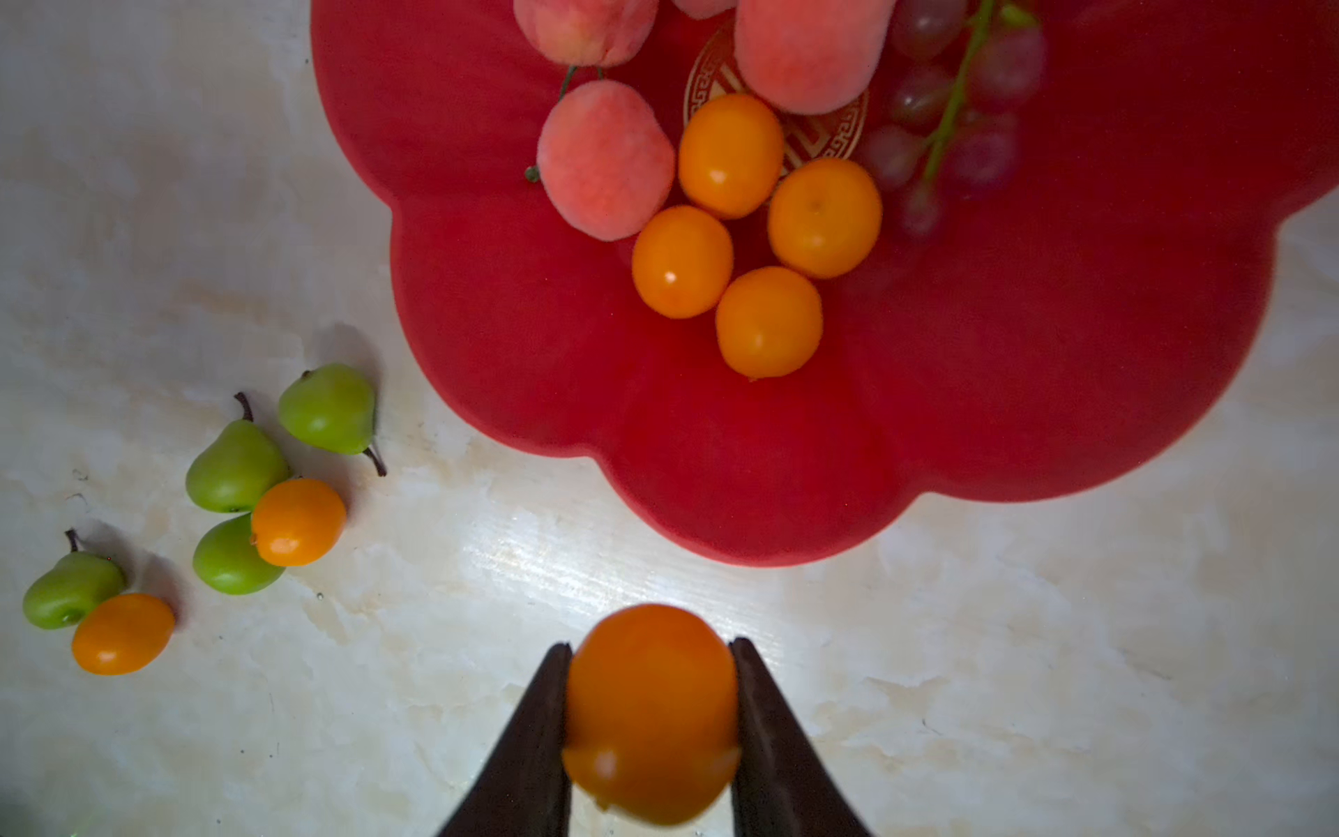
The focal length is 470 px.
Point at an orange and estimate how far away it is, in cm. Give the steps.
Location: (298, 521)
Endpoints: (275, 486), (320, 557)
Size in pixels = √((320 - 275)² + (557 - 486)²) = 84 px
Physical size ≈ 3.2 cm
Depth = focal length × physical size / size in pixels = 470 × 3.2 / 84 = 17.9 cm
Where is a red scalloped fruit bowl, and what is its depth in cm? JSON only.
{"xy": [1016, 364], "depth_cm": 12.4}
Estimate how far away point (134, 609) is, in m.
0.219
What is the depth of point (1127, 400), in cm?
11.0
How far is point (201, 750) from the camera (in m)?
0.247
